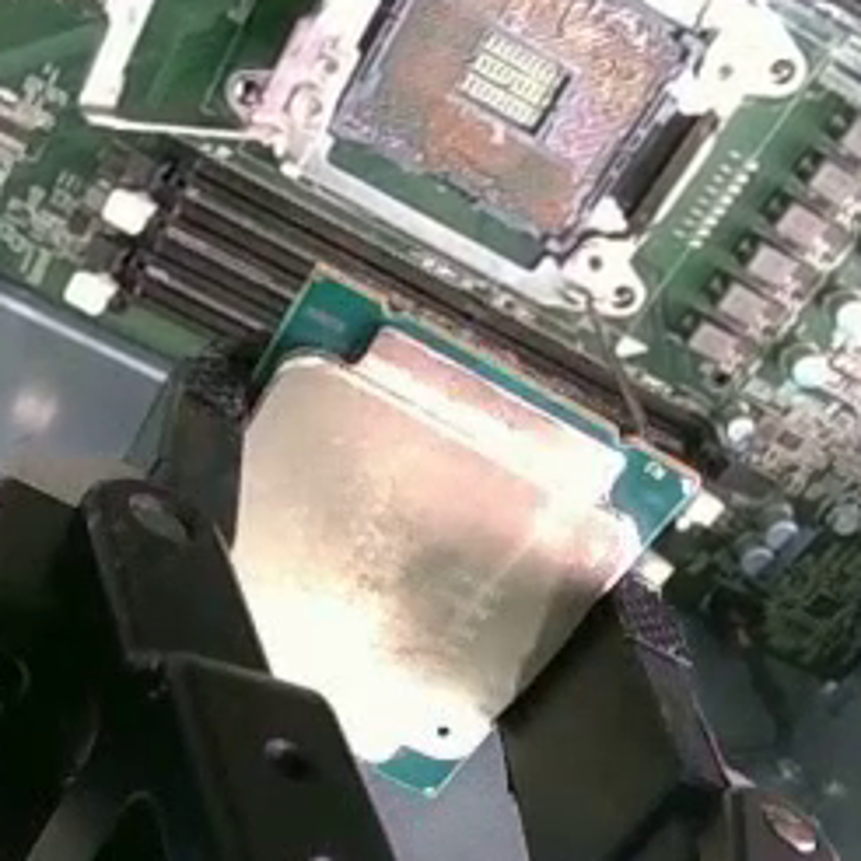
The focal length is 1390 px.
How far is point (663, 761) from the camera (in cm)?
13.4
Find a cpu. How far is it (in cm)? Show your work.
Position in the image: (435, 568)
Edges: (251, 410), (561, 643)
Apparent span = √((561 − 251)² + (643 − 410)²) = 388 px
Actual span ≈ 4.3 cm
Depth = focal length × actual span / apparent span = 1390 × 4.3 / 388 = 15.4 cm
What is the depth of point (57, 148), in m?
0.30
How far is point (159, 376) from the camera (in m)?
0.32
